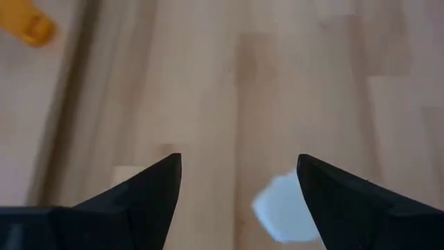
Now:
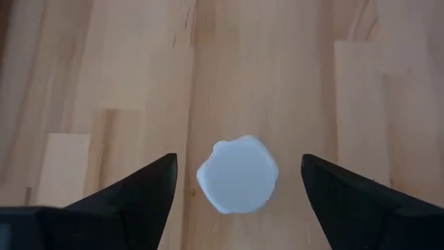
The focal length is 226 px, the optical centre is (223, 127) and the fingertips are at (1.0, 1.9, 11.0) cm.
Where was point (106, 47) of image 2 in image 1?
[161, 88]
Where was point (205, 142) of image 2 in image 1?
[252, 174]
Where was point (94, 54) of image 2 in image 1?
[152, 95]
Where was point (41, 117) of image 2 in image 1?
[108, 151]
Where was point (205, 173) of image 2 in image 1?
[265, 204]
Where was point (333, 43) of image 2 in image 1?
[367, 78]
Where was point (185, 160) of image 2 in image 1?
[235, 191]
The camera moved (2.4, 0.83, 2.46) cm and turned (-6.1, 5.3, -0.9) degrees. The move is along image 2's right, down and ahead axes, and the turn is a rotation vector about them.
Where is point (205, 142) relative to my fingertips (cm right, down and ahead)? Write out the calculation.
In image 1: (252, 174)
Lens distortion: small
With the camera's turn undone = (252, 174) rotated by (6.1, -5.3, 0.9) degrees = (230, 149)
Disparity in x = 230 - 205 = 25 px
Pixels from centre = 230 - 223 = 7 px
Depth = (focal length · move right - pixels from centre · move ahead) / disparity = (226 · 2.4 - 7 · 2.46) / 25 = (542.4 - 17.22) / 25 = 525.18 / 25 = 21.0 cm
Right of the camera = (x - centre x) · depth / focal length = (205 - 223) · 21.0 / 226 = -1.7 cm
Down from the camera = (y - centre y) · depth / focal length = (142 - 127) · 21.0 / 226 = 1.4 cm
Offset = (right, down, depth) - fingertips = (-1.7, 1.4, 21.0) - (1.0, 1.9, 11.0) = (-2.7, -0.5, 10.0) cm
Between the fingers? no
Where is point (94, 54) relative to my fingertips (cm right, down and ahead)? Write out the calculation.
In image 1: (152, 95)
Lens distortion: small
With the camera's turn undone = (152, 95) rotated by (6.1, -5.3, 0.9) degrees = (127, 67)
Disparity in x = 127 - 94 = 33 px
Pixels from centre = 127 - 223 = -96 px
Depth = (focal length · move right - pixels from centre · move ahead) / disparity = (226 · 2.4 - (-96) · 2.46) / 33 = (542.4 - (-236.16)) / 33 = 778.56 / 33 = 23.6 cm
Right of the camera ≈ -13.6 cm
Down from the camera ≈ -7.7 cm
Offset = (right, down, depth) - fingertips = (-13.6, -7.7, 23.6) - (1.0, 1.9, 11.0) = (-14.6, -9.6, 12.6) cm
Between the fingers? no
